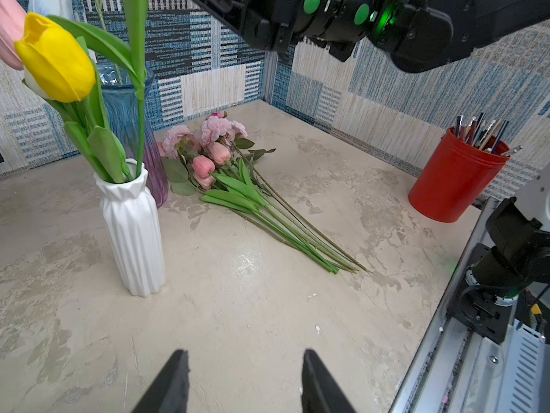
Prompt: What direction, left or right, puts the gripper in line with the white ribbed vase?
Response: Left.

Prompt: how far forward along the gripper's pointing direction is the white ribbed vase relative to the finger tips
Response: 19.3 cm.

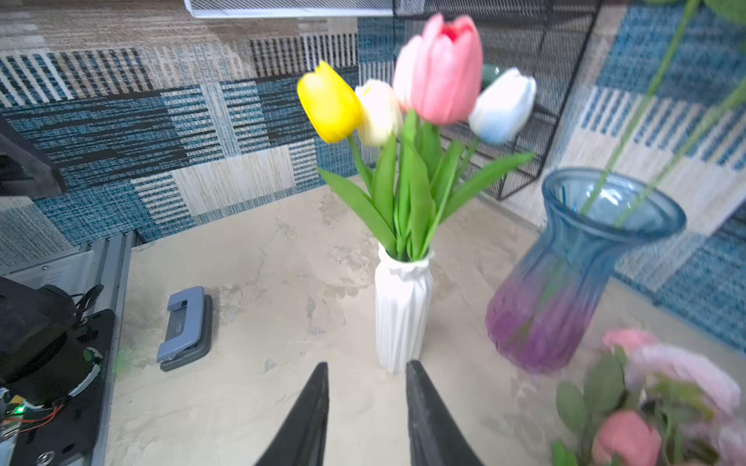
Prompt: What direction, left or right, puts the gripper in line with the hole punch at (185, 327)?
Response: Left.

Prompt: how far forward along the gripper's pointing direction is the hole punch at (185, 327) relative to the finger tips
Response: 20.3 cm.

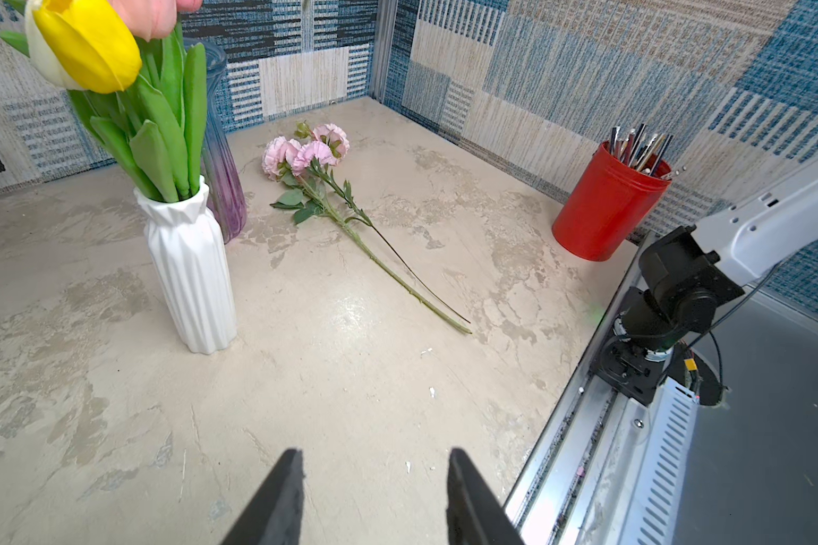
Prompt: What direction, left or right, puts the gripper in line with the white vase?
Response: Left.

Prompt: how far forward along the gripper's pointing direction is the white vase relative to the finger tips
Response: 21.0 cm.

